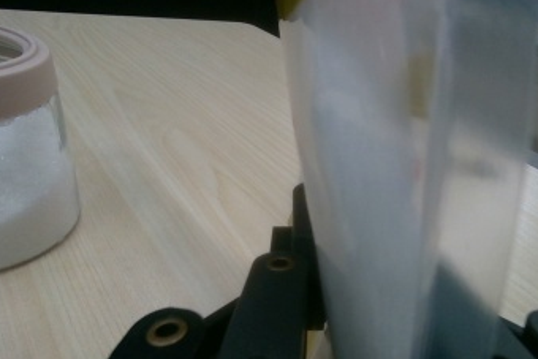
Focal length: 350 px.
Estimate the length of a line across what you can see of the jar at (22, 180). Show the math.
Actual size ≈ 10.8 cm
Edges: (22, 32), (22, 263)
Size in the image = 263 − 32 = 231 px
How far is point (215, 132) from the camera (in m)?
0.315
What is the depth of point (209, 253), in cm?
19.8
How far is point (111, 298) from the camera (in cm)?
16.3
